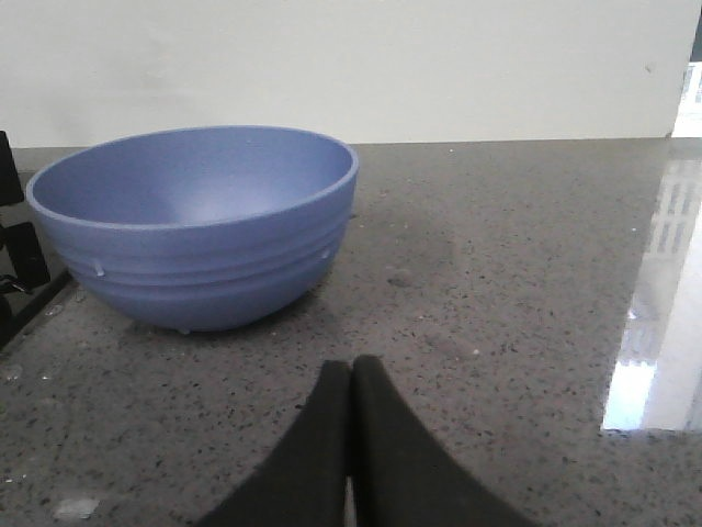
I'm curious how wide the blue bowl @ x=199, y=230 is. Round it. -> 12cm
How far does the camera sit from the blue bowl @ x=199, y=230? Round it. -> 19cm
